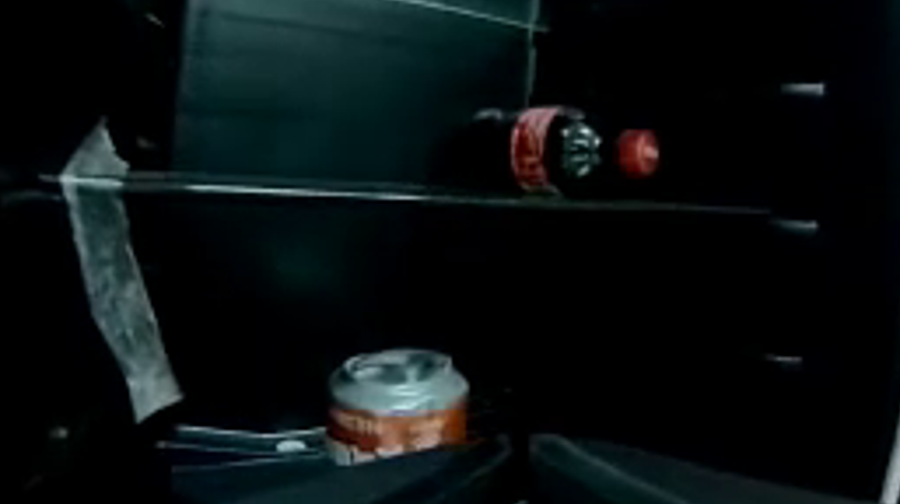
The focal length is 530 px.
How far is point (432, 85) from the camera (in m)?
0.41
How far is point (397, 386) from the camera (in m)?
0.21
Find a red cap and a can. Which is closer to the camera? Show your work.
Red cap: pixel (642, 152), depth ≈ 31.9 cm
Can: pixel (397, 407), depth ≈ 20.9 cm
Depths: 20.9 < 31.9
Answer: can
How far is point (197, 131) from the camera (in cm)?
32.7
